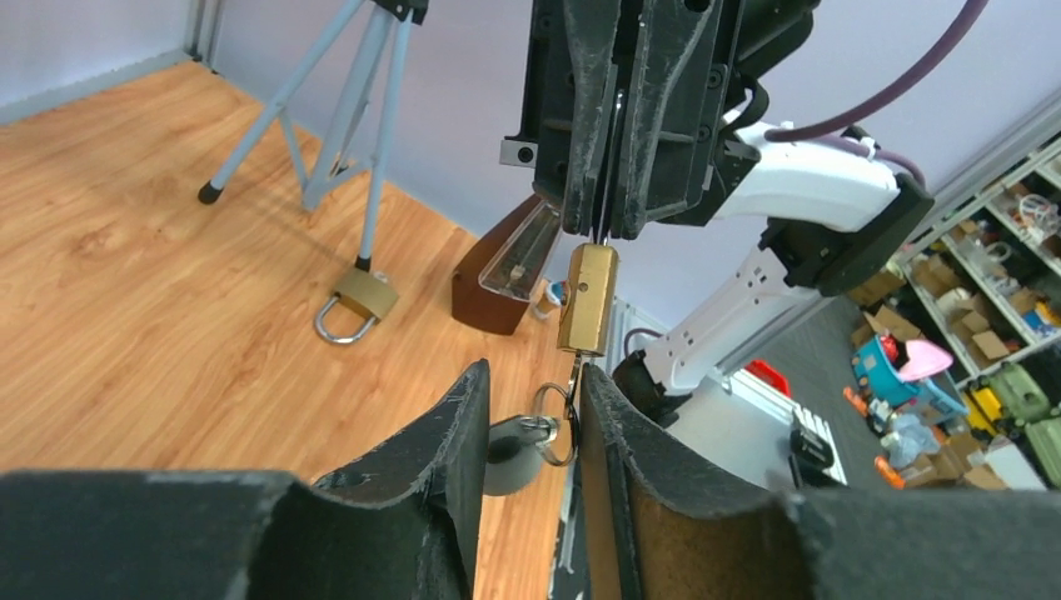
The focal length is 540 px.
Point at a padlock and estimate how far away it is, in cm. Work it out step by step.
Position in the image: (586, 298)
Endpoints: (580, 353), (596, 244)
Size in pixels = sqrt((596 - 580)^2 + (353 - 244)^2) = 110 px
True size: about 2.7 cm
Distance from the camera = focal length * true size / size in pixels = 540 * 2.7 / 110 = 13.3 cm
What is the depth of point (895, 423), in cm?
328.0
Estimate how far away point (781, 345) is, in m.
3.331
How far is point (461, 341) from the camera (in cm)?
70.6
